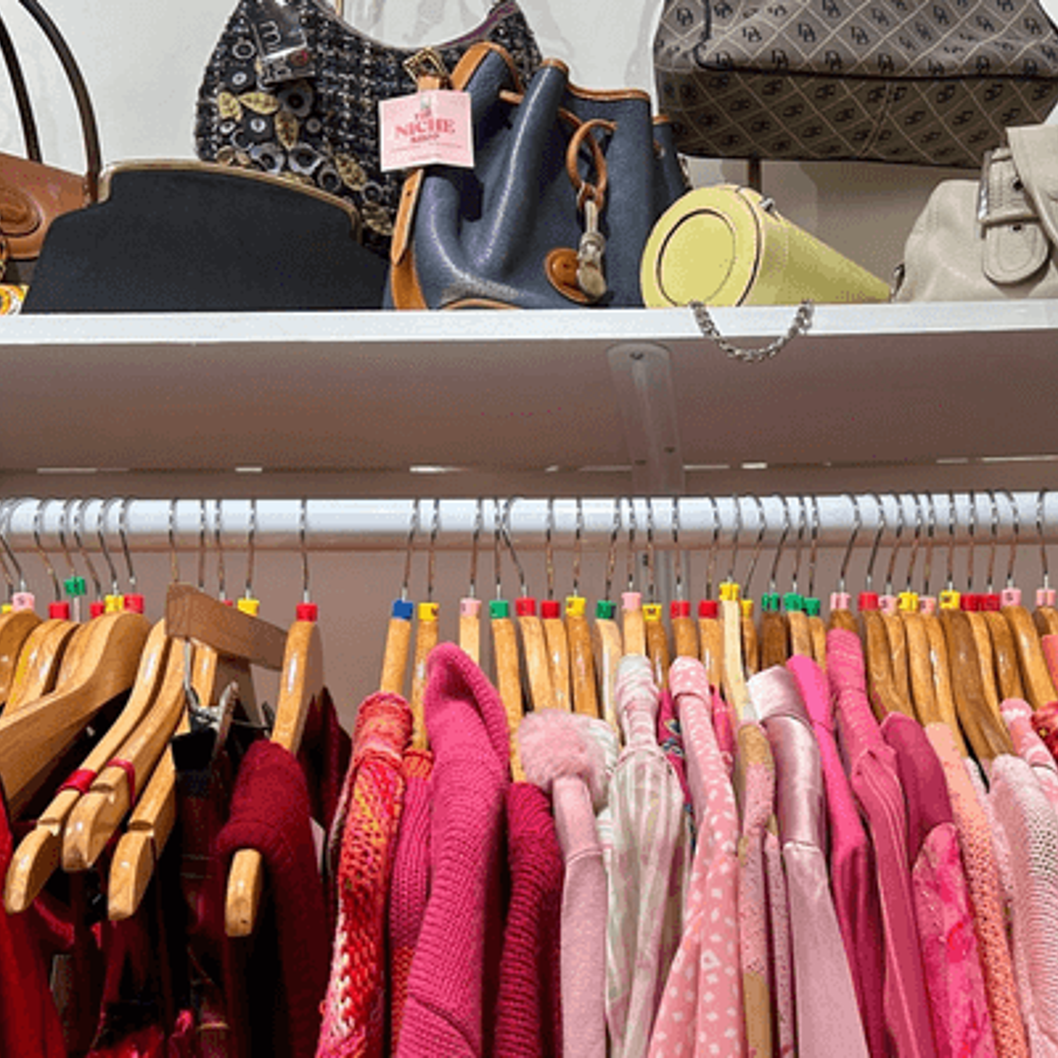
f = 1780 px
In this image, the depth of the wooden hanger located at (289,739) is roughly 100.7 cm.
